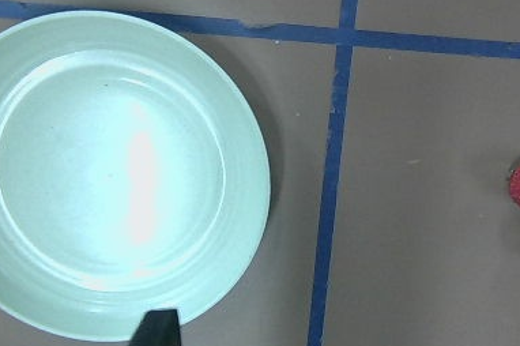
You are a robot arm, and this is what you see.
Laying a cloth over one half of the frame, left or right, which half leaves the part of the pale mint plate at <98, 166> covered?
Left

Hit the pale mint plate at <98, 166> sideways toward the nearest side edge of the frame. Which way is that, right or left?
Left

